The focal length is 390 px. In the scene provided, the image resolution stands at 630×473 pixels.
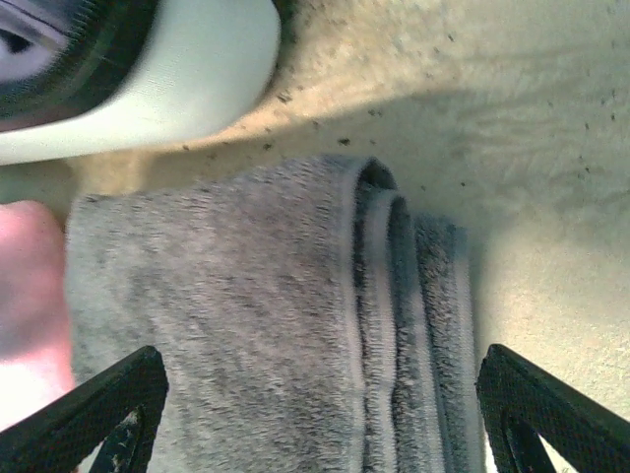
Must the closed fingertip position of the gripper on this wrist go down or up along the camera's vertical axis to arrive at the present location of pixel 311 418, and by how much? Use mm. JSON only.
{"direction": "down", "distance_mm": 34}

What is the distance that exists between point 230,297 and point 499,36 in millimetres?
143

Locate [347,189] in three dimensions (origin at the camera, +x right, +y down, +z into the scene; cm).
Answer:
(1.0, -1.4, 12.2)

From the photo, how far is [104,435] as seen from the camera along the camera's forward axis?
2.78 inches

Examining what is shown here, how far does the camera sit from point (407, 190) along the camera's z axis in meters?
0.16

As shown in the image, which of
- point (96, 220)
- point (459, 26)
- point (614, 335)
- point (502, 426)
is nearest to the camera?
point (502, 426)

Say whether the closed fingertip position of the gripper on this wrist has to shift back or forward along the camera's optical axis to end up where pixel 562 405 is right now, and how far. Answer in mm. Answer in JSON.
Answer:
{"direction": "back", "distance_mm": 32}

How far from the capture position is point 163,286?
163 millimetres

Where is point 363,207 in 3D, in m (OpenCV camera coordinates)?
(0.015, -0.009, 0.123)

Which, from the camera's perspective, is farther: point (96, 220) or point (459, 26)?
point (96, 220)

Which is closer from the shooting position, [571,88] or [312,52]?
[571,88]

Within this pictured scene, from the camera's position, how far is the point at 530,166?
140 mm

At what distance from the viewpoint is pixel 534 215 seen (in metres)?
0.14

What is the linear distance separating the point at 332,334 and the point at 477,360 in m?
0.06

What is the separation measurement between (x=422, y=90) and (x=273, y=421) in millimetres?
145

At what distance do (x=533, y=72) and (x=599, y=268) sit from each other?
73 millimetres

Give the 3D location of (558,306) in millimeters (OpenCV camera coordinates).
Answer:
(87, 26, 136)

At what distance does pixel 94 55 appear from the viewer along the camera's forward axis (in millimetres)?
109

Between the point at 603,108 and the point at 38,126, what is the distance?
8.09 inches

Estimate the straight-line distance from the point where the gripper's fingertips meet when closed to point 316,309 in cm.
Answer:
3.9

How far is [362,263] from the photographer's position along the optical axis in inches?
4.93

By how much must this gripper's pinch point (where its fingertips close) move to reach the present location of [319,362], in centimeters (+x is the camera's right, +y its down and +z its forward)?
(0.0, 1.3, 4.2)

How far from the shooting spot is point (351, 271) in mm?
125

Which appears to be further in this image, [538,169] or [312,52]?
[312,52]

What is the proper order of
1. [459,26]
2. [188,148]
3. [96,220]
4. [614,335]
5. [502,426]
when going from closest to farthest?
[502,426] → [614,335] → [459,26] → [96,220] → [188,148]

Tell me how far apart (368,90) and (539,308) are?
11.3 cm

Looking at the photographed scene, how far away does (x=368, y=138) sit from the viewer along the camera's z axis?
17.2cm
